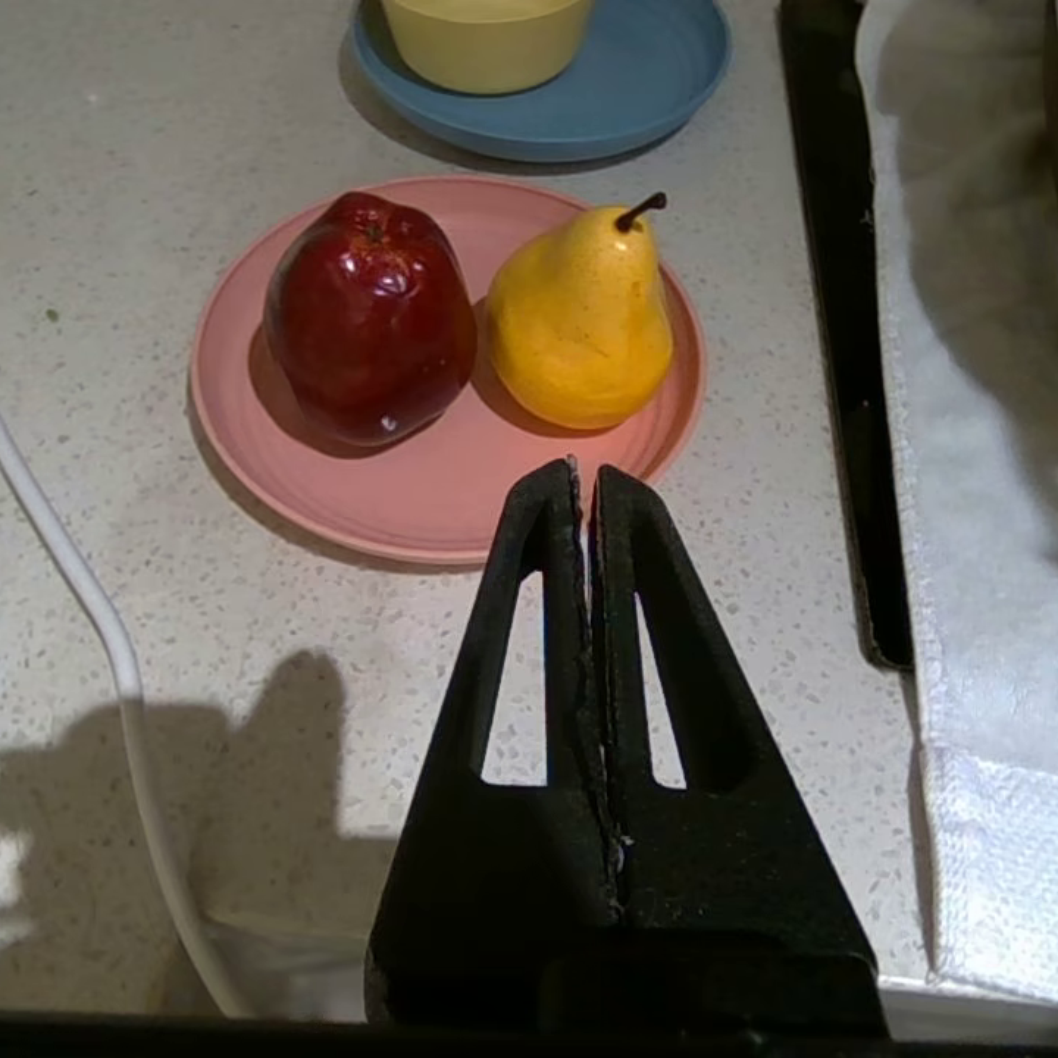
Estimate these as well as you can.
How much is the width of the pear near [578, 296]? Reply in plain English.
Around 6.2 cm across.
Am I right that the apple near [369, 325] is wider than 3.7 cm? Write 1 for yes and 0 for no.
1
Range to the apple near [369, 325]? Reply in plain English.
30.8 cm.
